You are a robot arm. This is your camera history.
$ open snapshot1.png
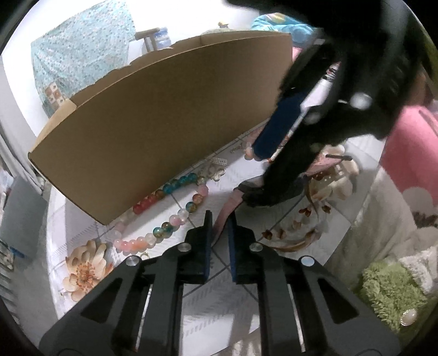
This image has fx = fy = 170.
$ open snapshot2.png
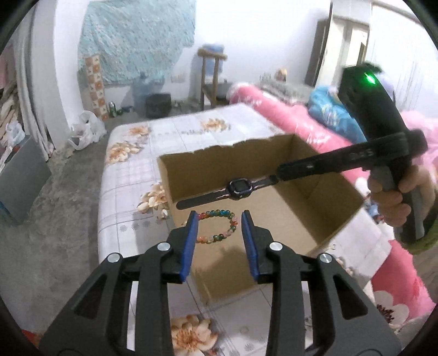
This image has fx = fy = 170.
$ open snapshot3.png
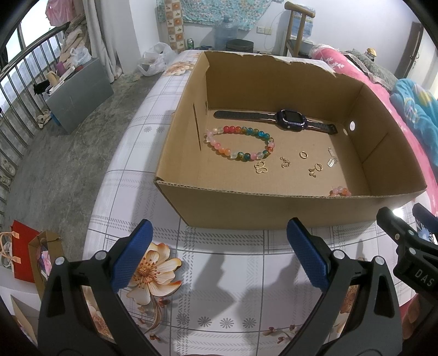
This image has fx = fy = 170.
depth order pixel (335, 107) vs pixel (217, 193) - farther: pixel (335, 107)
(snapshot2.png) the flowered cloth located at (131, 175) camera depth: 0.362 m
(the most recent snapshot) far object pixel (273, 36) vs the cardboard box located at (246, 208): pixel (273, 36)
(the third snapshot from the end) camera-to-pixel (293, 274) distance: 0.062 m
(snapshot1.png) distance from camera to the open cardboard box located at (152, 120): 0.121 m
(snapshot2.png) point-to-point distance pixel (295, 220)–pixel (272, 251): 0.273 m
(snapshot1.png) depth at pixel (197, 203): 0.147 m
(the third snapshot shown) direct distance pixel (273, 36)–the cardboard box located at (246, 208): 2.104 m
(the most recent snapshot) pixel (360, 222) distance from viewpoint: 0.177 m
